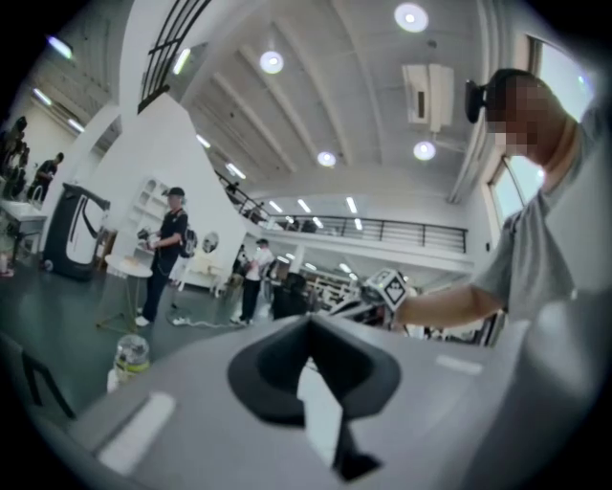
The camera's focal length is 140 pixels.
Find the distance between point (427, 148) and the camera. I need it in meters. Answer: About 2.55 meters.
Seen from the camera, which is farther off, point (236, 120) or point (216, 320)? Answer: Point (236, 120).
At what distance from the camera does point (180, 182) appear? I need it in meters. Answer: About 2.31 meters.
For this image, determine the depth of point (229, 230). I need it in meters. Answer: About 3.63 meters.
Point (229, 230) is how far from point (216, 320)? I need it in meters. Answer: About 2.36 meters.
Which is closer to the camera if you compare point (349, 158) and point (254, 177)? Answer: Point (349, 158).
